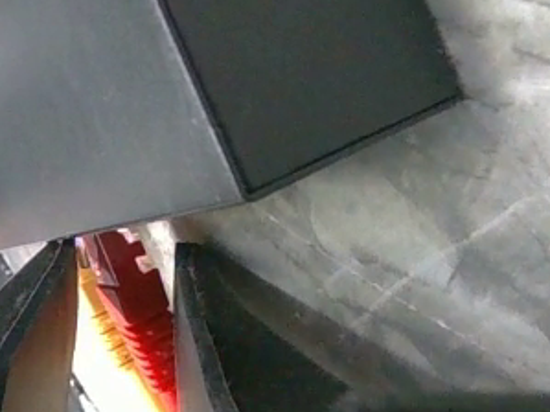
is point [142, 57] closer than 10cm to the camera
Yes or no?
Yes.
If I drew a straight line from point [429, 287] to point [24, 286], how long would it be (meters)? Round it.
Roughly 0.06m.
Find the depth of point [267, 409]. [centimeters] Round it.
Roughly 8cm.
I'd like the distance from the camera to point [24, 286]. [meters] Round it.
Roughly 0.11m.
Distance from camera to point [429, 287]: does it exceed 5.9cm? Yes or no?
Yes.
